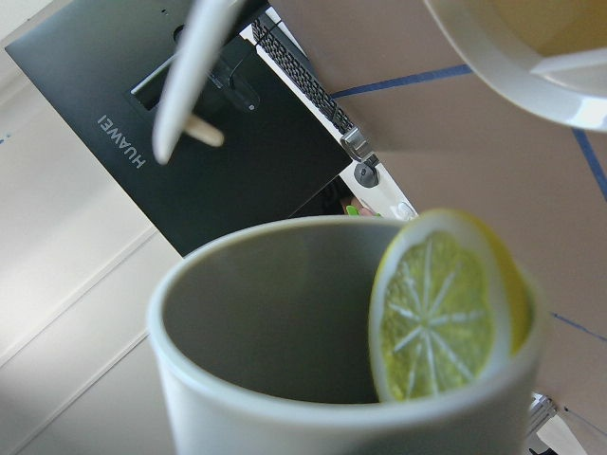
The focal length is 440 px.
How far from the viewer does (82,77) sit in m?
0.718

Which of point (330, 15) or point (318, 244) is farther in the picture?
point (330, 15)

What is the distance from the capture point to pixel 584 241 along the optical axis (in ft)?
1.419

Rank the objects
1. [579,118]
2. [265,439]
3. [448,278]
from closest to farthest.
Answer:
[265,439]
[448,278]
[579,118]

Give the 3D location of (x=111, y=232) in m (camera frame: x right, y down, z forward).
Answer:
(-1.071, 0.037, 2.429)

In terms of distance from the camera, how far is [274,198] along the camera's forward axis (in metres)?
0.717

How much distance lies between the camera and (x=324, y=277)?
123 millimetres

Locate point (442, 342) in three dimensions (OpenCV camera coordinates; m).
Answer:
(0.032, 0.027, 0.103)

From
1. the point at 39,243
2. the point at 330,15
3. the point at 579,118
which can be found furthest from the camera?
the point at 39,243

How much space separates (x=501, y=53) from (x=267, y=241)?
109mm

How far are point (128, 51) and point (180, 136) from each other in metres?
0.168

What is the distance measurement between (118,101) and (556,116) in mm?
712

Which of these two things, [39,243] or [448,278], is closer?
[448,278]

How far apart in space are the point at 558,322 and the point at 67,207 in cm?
237.1

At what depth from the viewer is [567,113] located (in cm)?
14.1

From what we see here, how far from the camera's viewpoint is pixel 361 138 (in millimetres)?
735

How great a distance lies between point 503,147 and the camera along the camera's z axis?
43.0 cm

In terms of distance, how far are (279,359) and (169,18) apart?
2.483 ft

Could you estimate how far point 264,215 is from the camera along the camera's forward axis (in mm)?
713

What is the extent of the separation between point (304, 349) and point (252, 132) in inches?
25.20

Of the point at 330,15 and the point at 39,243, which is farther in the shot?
the point at 39,243

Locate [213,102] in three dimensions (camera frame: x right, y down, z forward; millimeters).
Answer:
(-151, -204, 727)

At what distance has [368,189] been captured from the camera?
1.295 metres
